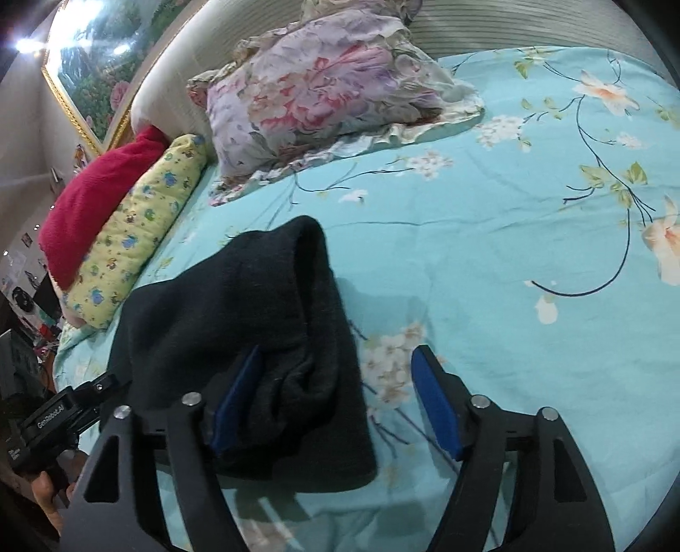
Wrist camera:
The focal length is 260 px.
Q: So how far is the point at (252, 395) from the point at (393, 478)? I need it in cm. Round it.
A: Close to 8 centimetres.
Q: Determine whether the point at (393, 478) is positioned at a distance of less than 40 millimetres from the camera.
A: no
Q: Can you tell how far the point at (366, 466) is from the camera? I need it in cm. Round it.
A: Maybe 10 centimetres.
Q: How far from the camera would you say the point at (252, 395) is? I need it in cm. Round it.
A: The camera is 10 centimetres from the point at (252, 395).
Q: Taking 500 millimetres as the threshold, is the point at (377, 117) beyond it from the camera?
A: no
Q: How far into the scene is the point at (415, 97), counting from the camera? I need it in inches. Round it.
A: Looks like 10 inches.
